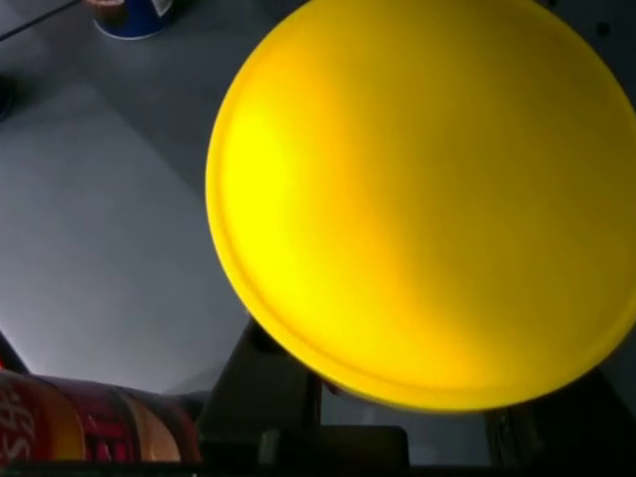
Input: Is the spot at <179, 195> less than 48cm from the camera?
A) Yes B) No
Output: A
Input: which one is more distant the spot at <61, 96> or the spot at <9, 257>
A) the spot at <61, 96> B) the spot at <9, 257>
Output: A
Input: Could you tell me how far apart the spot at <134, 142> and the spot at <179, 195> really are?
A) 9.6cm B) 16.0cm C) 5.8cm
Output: C
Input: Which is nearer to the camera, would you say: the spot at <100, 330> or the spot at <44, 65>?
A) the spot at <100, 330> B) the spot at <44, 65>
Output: A
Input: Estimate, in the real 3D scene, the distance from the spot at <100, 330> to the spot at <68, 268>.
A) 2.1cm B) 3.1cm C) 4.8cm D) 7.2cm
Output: C
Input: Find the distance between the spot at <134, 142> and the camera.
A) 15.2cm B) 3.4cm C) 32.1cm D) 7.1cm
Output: C
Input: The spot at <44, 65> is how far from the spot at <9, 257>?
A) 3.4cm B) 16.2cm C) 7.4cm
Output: B
